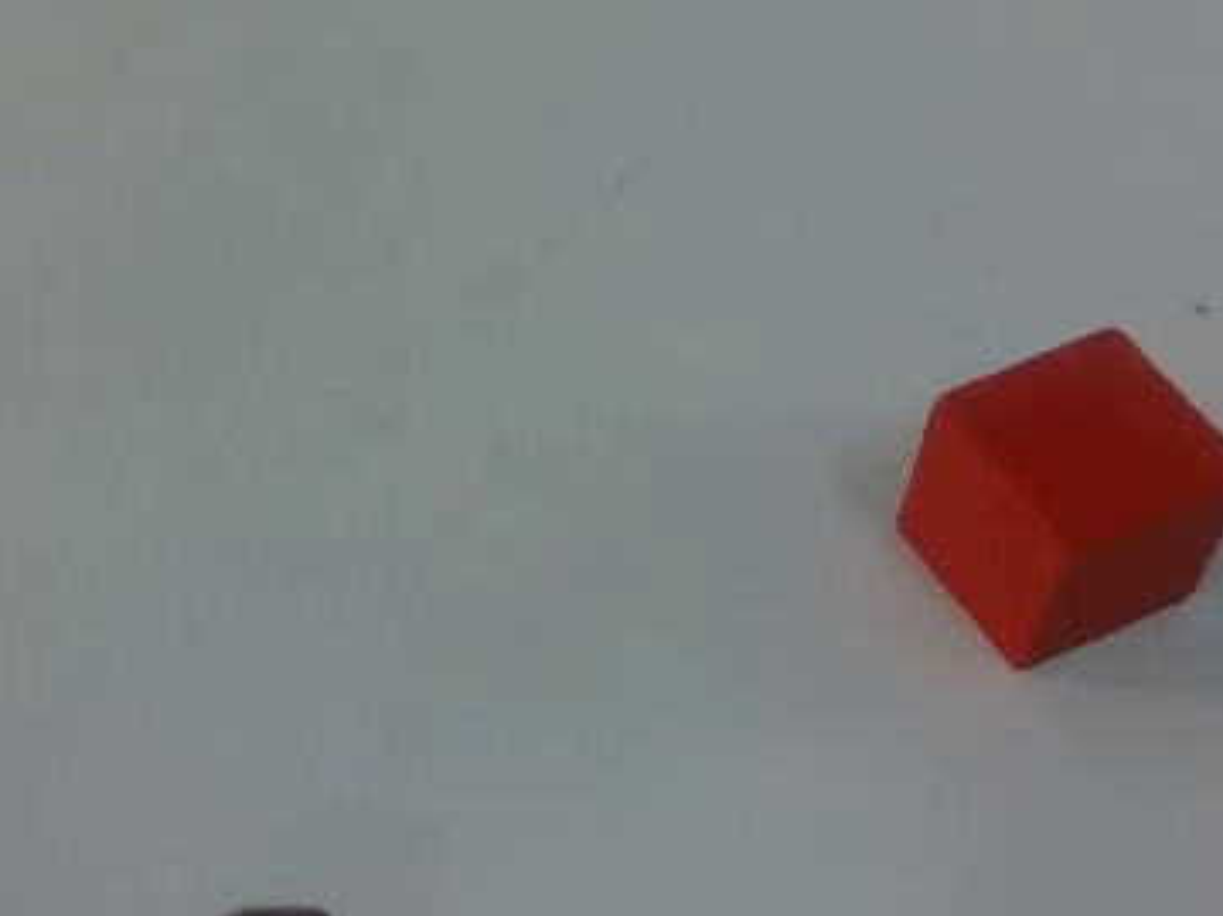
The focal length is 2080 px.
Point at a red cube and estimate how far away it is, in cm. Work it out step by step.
Location: (1071, 492)
Endpoints: (958, 601), (1173, 387)
Span in the image = sqrt((1173 - 958)^2 + (601 - 387)^2) = 303 px
Actual span ≈ 6.6 cm
Depth = focal length * actual span / span in the image = 2080 * 6.6 / 303 = 45.3 cm
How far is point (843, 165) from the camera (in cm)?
58.5
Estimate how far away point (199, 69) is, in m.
0.61
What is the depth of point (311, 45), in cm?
61.7
